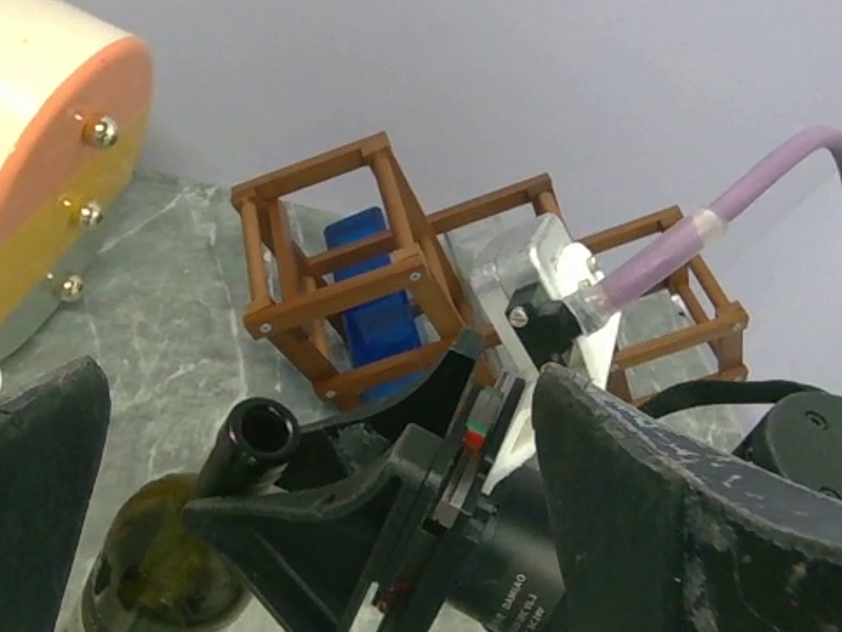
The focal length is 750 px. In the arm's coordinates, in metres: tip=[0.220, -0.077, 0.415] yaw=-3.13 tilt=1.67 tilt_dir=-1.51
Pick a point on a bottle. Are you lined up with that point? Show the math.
Bottle: pixel (164, 591)
Going straight down, the gripper lands: below the image
Gap right in the image ≈ 0.019 m
Gap up in the image ≈ 0.045 m
Image right, in the arm's axes = (cos(yaw), sin(yaw)) = (cos(-3.13), sin(-3.13)) = (-1.000, -0.012)
Image up, in the arm's axes = (-sin(yaw), cos(yaw)) = (0.012, -1.000)
Move = gap right × image right + gap up × image up = 0.019 × (-1.000, -0.012) + 0.045 × (0.012, -1.000) = (-0.018, -0.045) m
New position = tip + move = (0.220, -0.077) + (-0.018, -0.045) = (0.202, -0.122) m
Distance to move = √((-0.018)² + (-0.045)²) = 0.048 m
Lined up (within 0.02 m)? 0.048 ≥ 0.02, so no
